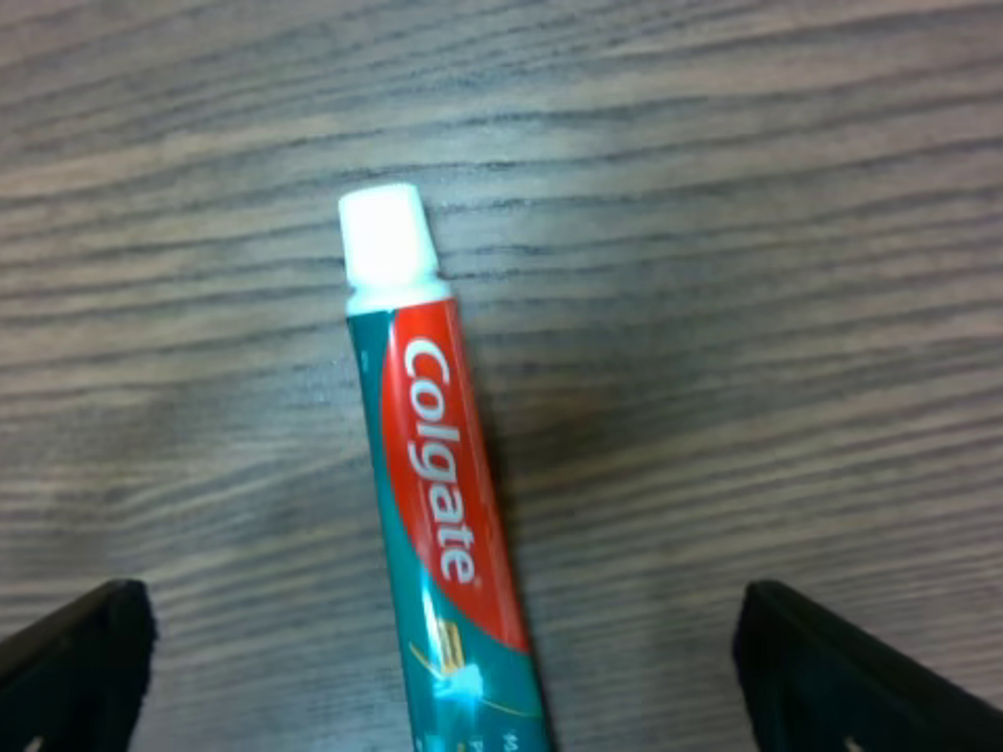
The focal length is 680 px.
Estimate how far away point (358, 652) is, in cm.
14.9
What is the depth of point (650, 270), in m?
0.141
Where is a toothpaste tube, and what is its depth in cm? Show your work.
Location: (471, 686)
Edges: (377, 486), (485, 464)
Size in the image = sqrt((485 - 377)^2 + (486 - 464)^2) = 110 px
Actual size ≈ 2.1 cm
Distance = focal length * actual size / size in the image = 680 * 2.1 / 110 = 13.0 cm
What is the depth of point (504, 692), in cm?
12.8
